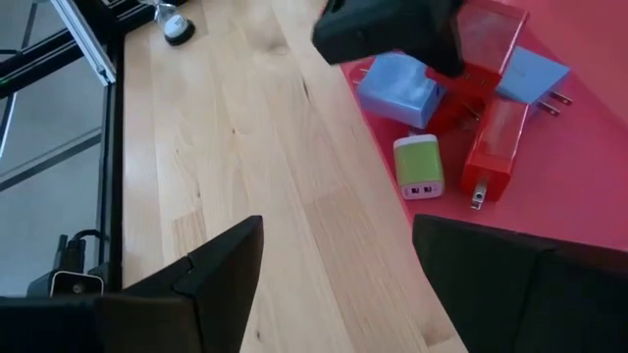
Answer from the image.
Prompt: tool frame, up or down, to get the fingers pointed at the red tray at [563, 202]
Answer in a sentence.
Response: In gripper coordinates, the vertical direction toward the red tray at [563, 202] is down.

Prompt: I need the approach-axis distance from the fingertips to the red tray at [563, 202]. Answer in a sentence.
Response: The remaining forward travel before the fingers are even with the red tray at [563, 202] is 102 mm.

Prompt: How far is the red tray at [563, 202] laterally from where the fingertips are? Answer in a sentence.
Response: The off-center distance of the red tray at [563, 202] from the gripper centerline is 162 mm right.

